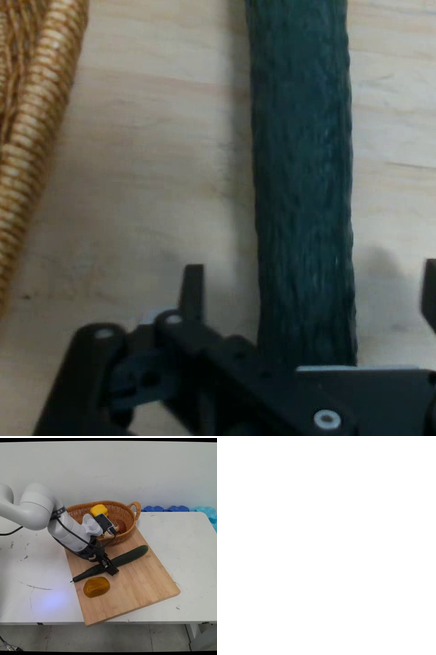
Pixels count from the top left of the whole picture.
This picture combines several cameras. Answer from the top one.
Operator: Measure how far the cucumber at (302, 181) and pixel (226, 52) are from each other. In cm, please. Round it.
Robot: Close to 8 cm.
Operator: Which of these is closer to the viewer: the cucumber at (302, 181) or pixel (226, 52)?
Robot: The cucumber at (302, 181) is nearer.
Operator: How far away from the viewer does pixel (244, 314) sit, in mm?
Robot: 218 mm, roughly.
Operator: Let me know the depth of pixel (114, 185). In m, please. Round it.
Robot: About 0.23 m from the camera.
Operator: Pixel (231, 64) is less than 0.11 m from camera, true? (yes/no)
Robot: no
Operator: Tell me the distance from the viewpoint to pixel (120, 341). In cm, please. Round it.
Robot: Looks like 13 cm.
